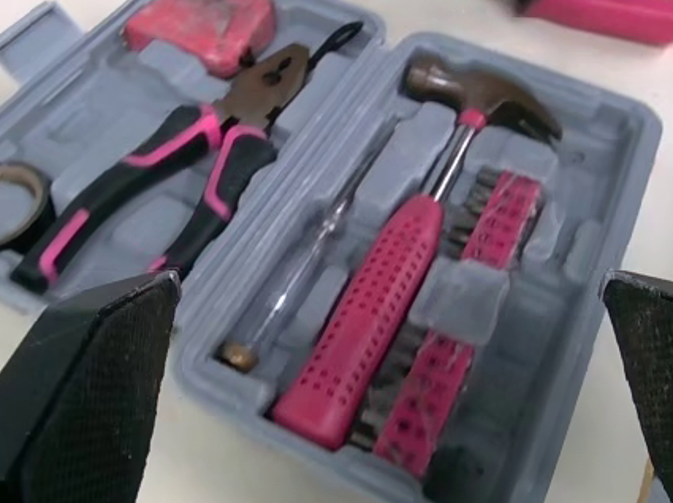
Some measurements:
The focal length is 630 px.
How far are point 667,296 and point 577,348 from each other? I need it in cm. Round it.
13
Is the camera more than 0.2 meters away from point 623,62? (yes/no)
yes
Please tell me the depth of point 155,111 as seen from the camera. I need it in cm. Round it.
27
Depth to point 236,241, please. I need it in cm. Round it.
23
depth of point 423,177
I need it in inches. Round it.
10
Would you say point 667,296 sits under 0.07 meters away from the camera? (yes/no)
no
